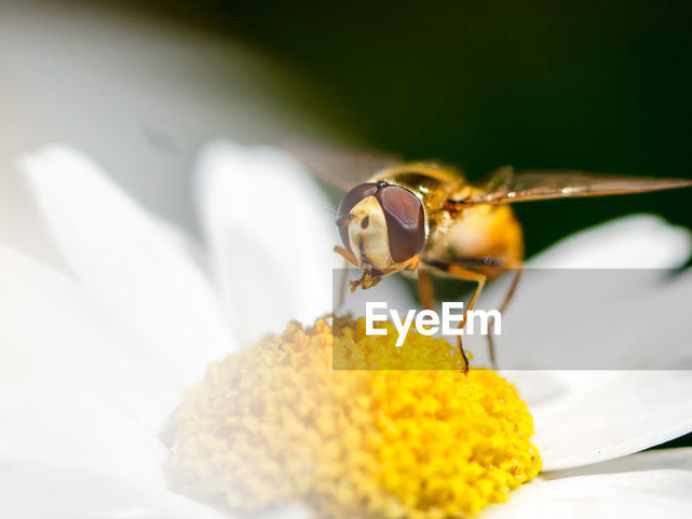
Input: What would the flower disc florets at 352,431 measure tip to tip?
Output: 1.1 centimetres
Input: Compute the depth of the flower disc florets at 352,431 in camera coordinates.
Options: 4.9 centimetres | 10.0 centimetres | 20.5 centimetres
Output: 4.9 centimetres
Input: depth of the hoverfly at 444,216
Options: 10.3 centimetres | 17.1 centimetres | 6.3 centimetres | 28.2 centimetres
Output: 6.3 centimetres
